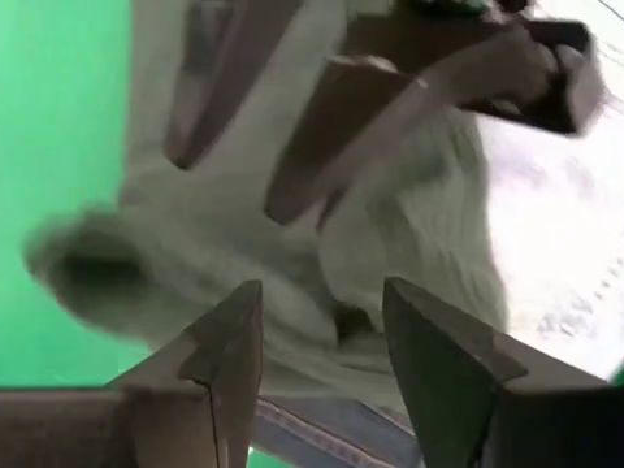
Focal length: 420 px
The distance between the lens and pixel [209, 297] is 237 mm.
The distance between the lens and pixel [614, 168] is 252 mm.
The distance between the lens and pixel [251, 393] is 83 mm.
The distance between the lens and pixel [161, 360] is 63 mm.
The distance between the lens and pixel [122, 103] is 289 mm.
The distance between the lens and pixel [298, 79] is 252 mm.
